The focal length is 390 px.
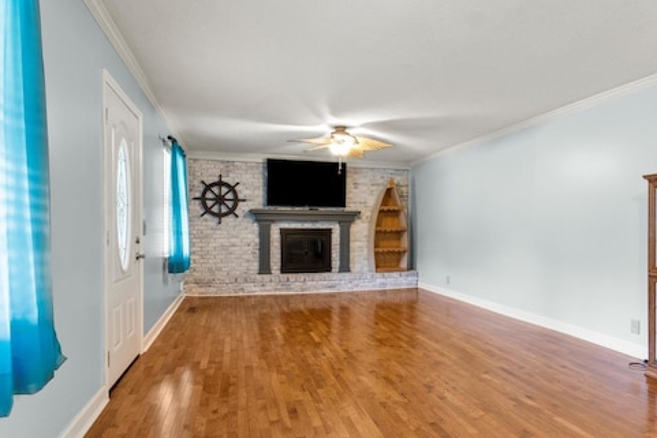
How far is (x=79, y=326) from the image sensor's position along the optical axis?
235 centimetres

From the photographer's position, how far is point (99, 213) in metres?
2.68

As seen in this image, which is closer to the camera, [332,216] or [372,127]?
[372,127]

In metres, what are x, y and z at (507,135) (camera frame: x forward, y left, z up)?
(5.27, -2.48, 1.14)

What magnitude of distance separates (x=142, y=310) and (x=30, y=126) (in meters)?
2.57

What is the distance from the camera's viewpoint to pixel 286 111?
4654mm

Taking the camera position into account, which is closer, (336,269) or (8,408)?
(8,408)

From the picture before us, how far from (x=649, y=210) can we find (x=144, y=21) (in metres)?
4.20

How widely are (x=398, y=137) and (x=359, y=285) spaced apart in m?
3.19

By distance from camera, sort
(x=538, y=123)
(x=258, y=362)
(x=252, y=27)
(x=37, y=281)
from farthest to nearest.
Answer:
(x=538, y=123), (x=258, y=362), (x=252, y=27), (x=37, y=281)

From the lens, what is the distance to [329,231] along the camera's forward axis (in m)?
7.71

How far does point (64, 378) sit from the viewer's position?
6.99ft

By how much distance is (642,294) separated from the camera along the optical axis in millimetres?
3421

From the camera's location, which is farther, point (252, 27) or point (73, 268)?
point (252, 27)

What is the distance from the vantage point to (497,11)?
2481mm

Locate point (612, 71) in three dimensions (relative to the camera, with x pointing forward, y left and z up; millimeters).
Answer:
(3325, -2499, 1290)

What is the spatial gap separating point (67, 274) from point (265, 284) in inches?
206

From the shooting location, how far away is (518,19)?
257cm

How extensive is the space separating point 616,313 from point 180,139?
243 inches

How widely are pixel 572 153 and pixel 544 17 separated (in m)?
2.24

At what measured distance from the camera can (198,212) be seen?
7.27m

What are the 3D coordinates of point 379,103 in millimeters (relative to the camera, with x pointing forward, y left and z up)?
(4293, -567, 1262)

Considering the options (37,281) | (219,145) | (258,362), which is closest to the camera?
(37,281)
